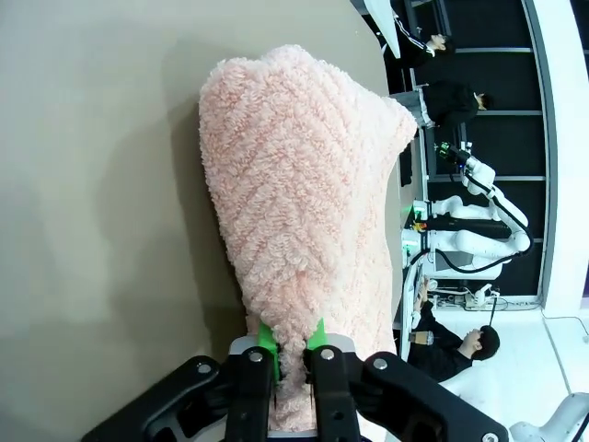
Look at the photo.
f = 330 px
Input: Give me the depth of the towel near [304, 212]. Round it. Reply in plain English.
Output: In camera coordinates, the towel near [304, 212] has a depth of 12 cm.
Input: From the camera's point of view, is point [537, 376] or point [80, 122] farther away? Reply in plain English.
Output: When point [80, 122] and point [537, 376] are compared by camera distance, the farther is point [537, 376].
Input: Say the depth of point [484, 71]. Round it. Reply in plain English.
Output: In camera coordinates, point [484, 71] has a depth of 343 cm.
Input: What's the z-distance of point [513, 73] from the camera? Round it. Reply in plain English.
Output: The z-distance from the camera to point [513, 73] is 324 cm.
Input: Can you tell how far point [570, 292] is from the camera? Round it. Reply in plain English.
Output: Along the camera's viewing axis, point [570, 292] is 329 cm out.
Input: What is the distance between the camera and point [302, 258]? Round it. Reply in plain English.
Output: As far as I can tell, point [302, 258] is 12 cm from the camera.
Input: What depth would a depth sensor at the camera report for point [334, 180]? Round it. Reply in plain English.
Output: As far as I can tell, point [334, 180] is 12 cm from the camera.
